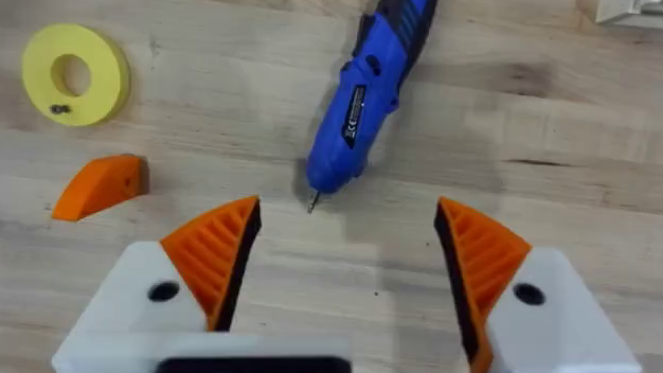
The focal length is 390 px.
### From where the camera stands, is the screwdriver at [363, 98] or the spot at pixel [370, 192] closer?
the screwdriver at [363, 98]

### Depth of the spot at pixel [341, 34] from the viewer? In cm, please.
34.4 cm

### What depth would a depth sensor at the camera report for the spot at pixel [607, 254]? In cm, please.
36.8 cm

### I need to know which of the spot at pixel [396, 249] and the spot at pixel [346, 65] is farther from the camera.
the spot at pixel [396, 249]

